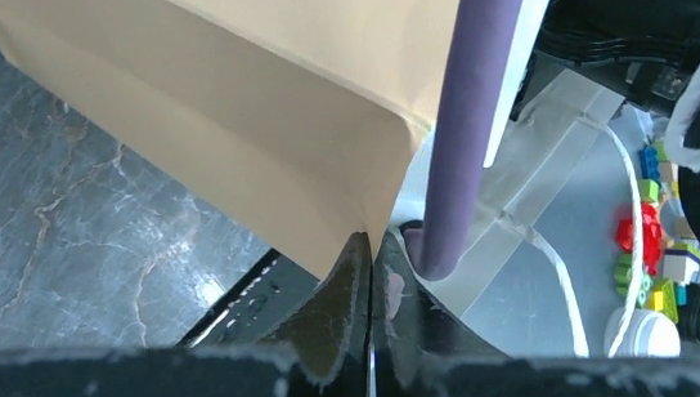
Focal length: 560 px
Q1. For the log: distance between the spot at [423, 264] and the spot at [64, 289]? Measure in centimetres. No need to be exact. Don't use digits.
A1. twenty-six centimetres

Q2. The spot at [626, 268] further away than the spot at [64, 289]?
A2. yes

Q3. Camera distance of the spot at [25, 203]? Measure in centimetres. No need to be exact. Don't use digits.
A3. thirty centimetres

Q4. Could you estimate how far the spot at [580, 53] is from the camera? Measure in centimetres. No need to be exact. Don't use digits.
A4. eighteen centimetres

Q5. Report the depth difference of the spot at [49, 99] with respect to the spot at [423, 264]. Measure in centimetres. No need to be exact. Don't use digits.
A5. nineteen centimetres

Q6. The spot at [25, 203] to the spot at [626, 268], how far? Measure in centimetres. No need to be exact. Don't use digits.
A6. seventy centimetres

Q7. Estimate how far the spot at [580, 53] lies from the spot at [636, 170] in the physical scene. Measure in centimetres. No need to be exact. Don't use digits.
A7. sixty-eight centimetres

